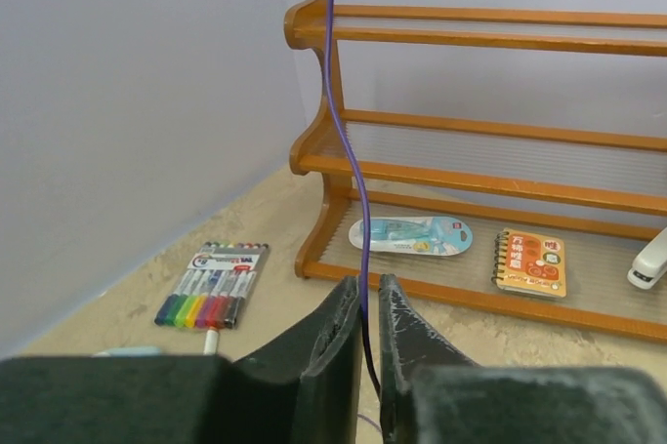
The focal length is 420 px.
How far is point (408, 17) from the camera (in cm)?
46.6
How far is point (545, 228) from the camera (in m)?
0.594
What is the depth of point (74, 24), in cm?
44.3
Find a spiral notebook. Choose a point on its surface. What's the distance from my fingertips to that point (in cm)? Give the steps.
Where the fingertips would meet: at (370, 284), depth ≈ 14.8 cm
Spiral notebook: at (528, 272), depth ≈ 51.0 cm
Forward = object depth - fingertip depth = 51.0 - 14.8 = 36.2 cm
Right of the fingertips ≈ 17.3 cm
Down from the fingertips ≈ 4.7 cm
Straight-line distance = sqrt(forward^2 + right^2 + down^2) = sqrt(36.2^2 + 17.3^2 + 4.7^2) = 40.4 cm
